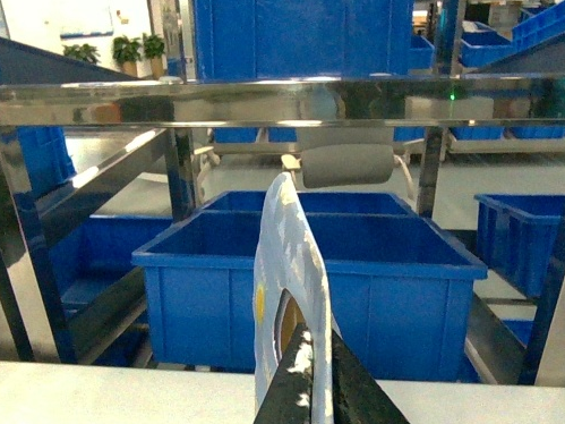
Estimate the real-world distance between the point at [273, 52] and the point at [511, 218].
about 65.4cm
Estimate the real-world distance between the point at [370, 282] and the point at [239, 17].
about 45.1cm
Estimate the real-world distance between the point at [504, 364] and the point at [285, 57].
about 57.0cm
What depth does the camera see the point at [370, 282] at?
about 60.6cm
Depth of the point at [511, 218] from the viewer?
about 102.3cm
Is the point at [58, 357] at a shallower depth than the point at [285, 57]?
yes
